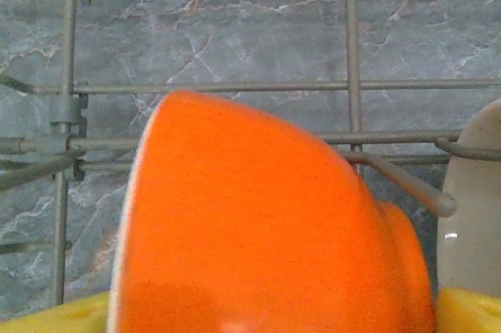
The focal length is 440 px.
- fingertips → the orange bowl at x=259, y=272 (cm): 2.9
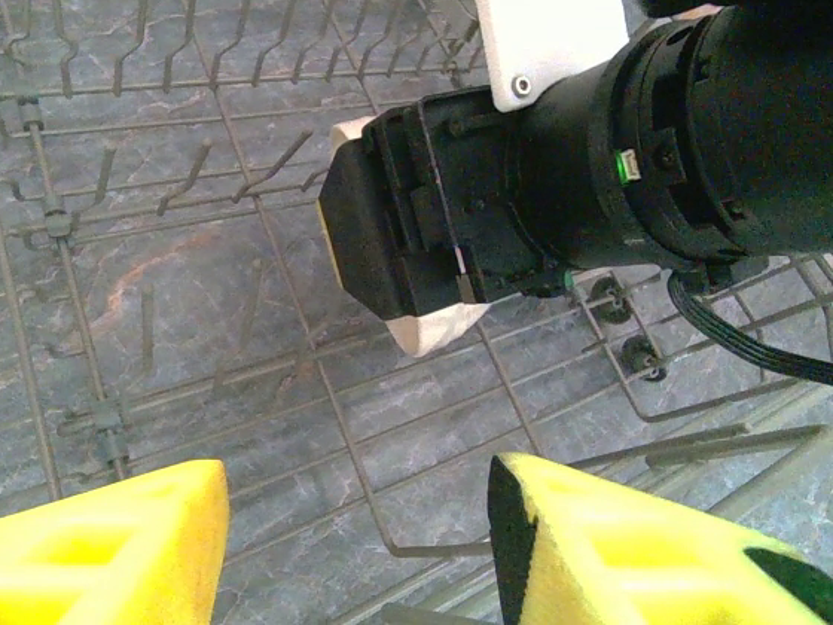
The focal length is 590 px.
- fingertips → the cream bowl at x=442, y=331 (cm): 12.3
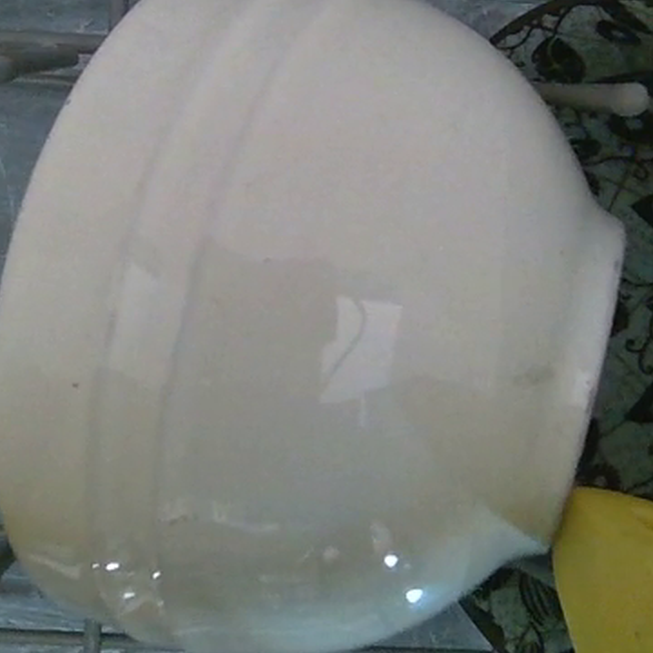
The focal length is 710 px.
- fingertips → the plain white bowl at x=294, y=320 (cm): 3.3
